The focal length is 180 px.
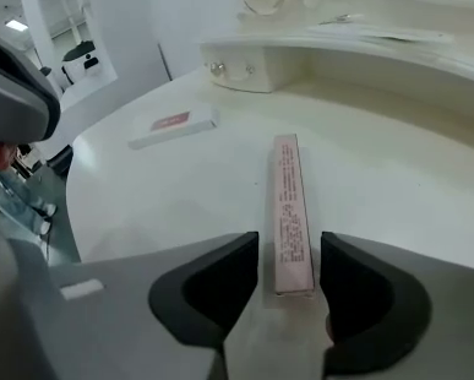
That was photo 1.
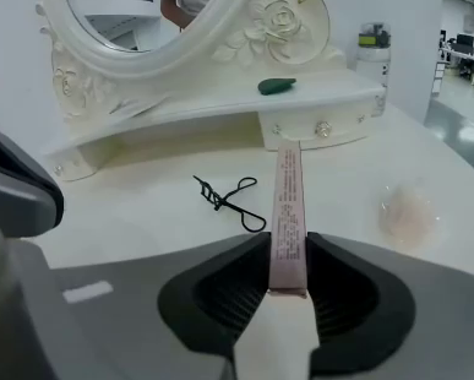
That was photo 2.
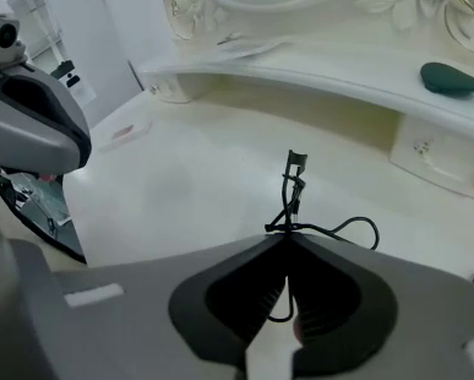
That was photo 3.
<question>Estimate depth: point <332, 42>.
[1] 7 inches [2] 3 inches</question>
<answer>[1]</answer>
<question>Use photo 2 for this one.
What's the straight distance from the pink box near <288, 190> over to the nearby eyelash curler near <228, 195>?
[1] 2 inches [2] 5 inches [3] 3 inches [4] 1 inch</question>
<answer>[2]</answer>
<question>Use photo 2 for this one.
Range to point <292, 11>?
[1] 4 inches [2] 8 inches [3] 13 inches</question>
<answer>[2]</answer>
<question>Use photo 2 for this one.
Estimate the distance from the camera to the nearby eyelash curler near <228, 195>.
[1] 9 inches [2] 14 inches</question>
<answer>[1]</answer>
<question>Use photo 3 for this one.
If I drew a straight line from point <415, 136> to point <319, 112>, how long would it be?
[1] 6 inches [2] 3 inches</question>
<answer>[1]</answer>
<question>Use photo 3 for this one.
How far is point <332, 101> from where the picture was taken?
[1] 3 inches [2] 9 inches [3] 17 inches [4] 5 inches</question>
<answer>[2]</answer>
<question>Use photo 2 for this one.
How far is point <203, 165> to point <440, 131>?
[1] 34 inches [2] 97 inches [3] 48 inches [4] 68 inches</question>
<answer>[2]</answer>
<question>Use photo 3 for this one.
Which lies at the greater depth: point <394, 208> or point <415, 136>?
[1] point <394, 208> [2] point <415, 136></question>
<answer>[1]</answer>
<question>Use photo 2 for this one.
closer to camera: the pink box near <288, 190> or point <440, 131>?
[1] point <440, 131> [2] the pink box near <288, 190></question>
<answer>[2]</answer>
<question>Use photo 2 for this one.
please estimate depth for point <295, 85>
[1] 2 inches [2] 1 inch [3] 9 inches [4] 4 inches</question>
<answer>[3]</answer>
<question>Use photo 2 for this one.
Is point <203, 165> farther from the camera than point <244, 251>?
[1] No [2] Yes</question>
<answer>[2]</answer>
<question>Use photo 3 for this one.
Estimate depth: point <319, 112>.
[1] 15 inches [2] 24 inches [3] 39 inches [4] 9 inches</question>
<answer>[4]</answer>
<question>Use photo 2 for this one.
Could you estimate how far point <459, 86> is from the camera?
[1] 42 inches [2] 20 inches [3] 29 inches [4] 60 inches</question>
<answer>[4]</answer>
